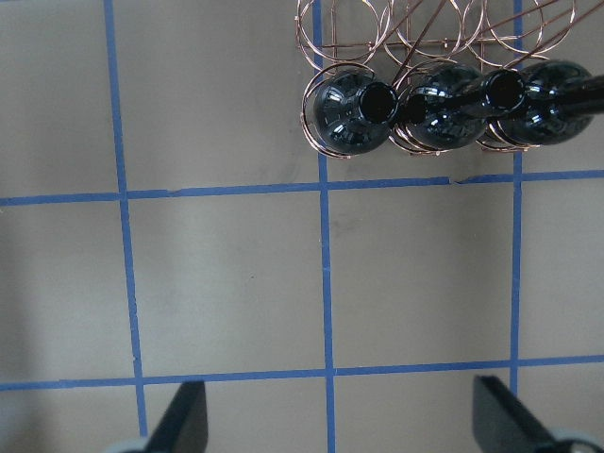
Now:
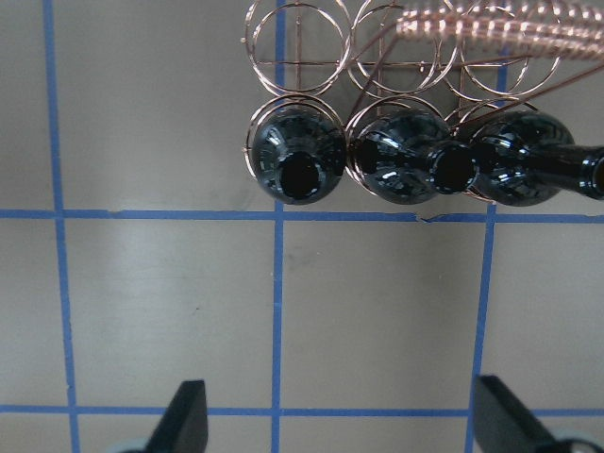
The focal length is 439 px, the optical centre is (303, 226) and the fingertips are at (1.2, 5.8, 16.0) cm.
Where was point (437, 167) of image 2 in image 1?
[491, 90]
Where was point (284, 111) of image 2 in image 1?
[337, 73]
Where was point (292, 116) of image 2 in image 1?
[346, 75]
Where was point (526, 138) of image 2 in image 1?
[553, 80]
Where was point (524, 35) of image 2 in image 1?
out of view
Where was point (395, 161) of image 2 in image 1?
[443, 106]
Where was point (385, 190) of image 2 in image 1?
[433, 135]
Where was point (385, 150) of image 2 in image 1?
[432, 100]
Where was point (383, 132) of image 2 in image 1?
[427, 86]
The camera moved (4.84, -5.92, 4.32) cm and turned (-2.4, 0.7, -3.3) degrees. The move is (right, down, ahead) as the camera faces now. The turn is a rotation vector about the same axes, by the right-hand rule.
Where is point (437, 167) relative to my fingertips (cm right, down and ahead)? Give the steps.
Same point in image 1: (491, 90)
Lens distortion: small
Corrected for the turn = (491, 90) rotated by (2.4, -0.7, 3.3) degrees = (495, 81)
Disparity in y = 81 − 167 = -86 px
Pixels from centre = 81 − 226 = -145 px
Depth = (focal length × move down − pixels from centre × move ahead) ÷ disparity = (439 × (-5.92) − (-145) × 4.32) ÷ (-86) = (-2598.88 − (-626.4)) ÷ (-86) = -1972.48 ÷ (-86) = 22.9 cm
Right of the camera = (x − centre x) × depth ÷ focal length = (437 − 303) × 22.9 ÷ 439 = 7.0 cm
Down from the camera = (y − centre y) × depth ÷ focal length = (167 − 226) × 22.9 ÷ 439 = -3.1 cm
From the fingertips = (right, down, depth) − fingertips = (7.0, -3.1, 22.9) − (1.2, 5.8, 16.0) = (5.8, -8.9, 6.9) cm
Between the fingers? no
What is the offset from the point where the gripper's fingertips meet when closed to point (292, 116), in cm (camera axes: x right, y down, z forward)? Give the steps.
Same point in image 1: (346, 75)
Lens distortion: small
Corrected for the turn = (346, 75) rotated by (2.4, -0.7, 3.3) degrees = (350, 57)
Disparity in y = 57 − 116 = -59 px
Pixels from centre = 57 − 226 = -169 px
Depth = (focal length × move down − pixels from centre × move ahead) ÷ disparity = (439 × (-5.92) − (-169) × 4.32) ÷ (-59) = (-2598.88 − (-730.08)) ÷ (-59) = -1868.8 ÷ (-59) = 31.7 cm
Right of the camera = (x − centre x) × depth ÷ focal length = (292 − 303) × 31.7 ÷ 439 = -0.8 cm
Down from the camera = (y − centre y) × depth ÷ focal length = (116 − 226) × 31.7 ÷ 439 = -7.9 cm
From the fingertips = (right, down, depth) − fingertips = (-0.8, -7.9, 31.7) − (1.2, 5.8, 16.0) = (-2.0, -13.7, 15.7) cm
Between the fingers? no
